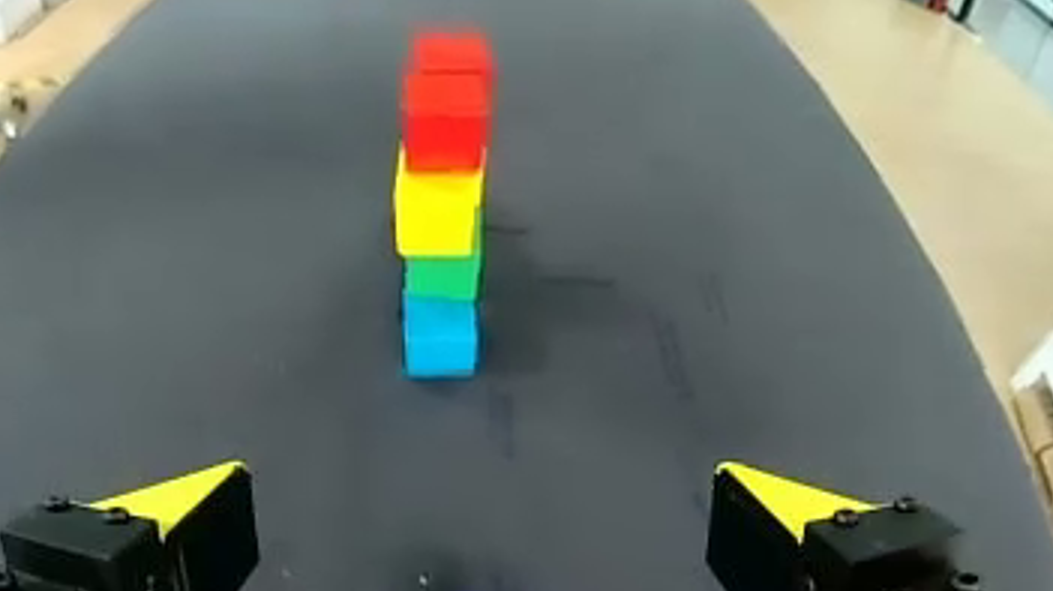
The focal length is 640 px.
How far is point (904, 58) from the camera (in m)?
2.682
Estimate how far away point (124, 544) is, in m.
0.061
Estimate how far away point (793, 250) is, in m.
0.364
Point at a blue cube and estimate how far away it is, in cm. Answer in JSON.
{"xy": [442, 325], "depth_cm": 26.5}
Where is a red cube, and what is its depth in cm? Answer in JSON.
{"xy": [442, 106], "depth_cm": 22.4}
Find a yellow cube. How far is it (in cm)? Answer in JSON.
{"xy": [436, 205], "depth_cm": 24.0}
